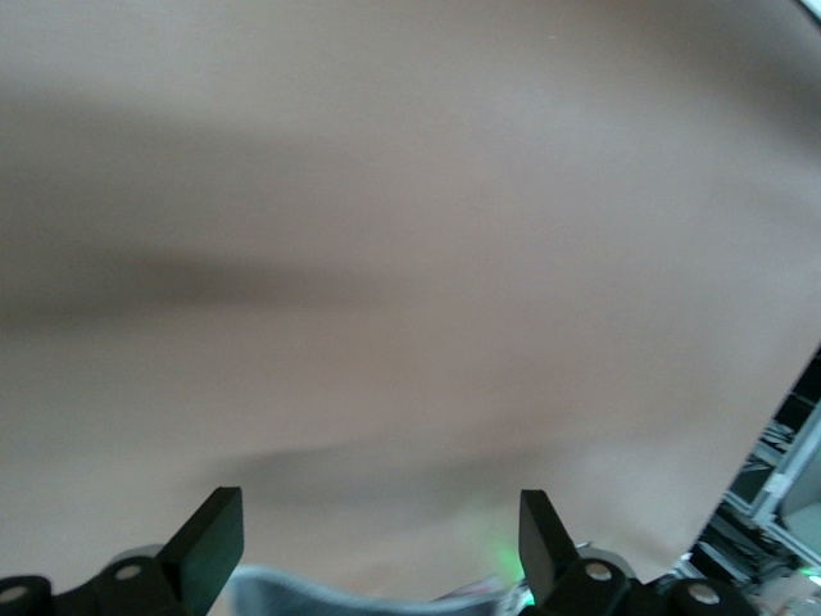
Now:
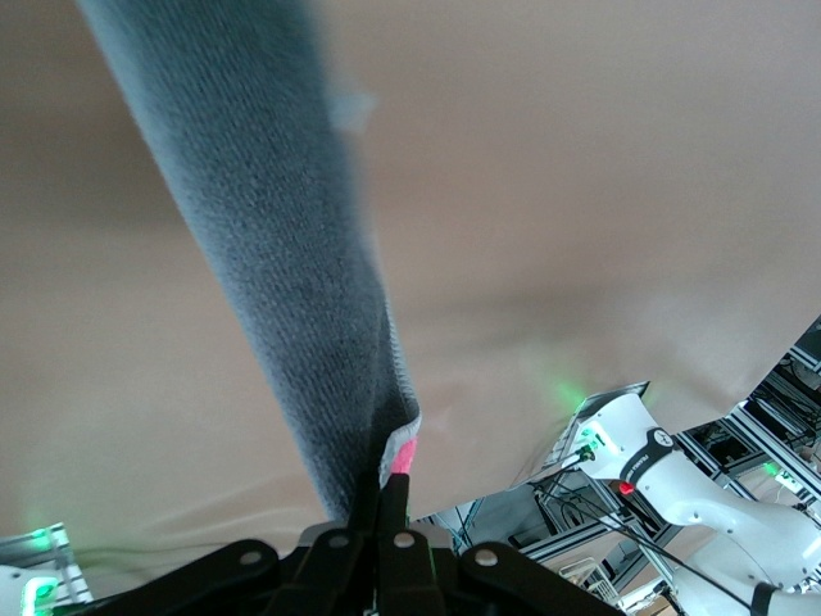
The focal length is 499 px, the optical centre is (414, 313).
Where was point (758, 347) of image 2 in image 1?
[692, 498]
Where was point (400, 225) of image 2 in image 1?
[329, 405]
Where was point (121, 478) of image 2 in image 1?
out of view
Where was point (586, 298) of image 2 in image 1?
[520, 464]
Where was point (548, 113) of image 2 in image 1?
[472, 301]
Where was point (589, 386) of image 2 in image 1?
hidden
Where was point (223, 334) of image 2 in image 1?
[125, 525]
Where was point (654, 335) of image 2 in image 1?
[590, 495]
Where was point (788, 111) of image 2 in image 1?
[684, 294]
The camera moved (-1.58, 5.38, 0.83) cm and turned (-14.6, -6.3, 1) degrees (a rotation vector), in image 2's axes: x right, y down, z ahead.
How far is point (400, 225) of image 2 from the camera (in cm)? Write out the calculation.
Match in image 1: (329, 405)
Lens distortion: small
With the camera's turn undone = (329, 405) rotated by (14.6, 6.3, -1) degrees = (386, 277)
Parallax in y = 277 - 225 = 52 px
Pixels from centre = 277 - 313 = -36 px
Depth = (focal length * move down - pixels from centre * move ahead) / parallax = (499 * 5.38 - (-36) * 0.83) / 52 = (2684.62 - (-29.88)) / 52 = 2714.5 / 52 = 52.2 cm
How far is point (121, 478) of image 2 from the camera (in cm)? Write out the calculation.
Match in image 1: out of view, so can't triangulate
Depth by eye: about 57.4 cm
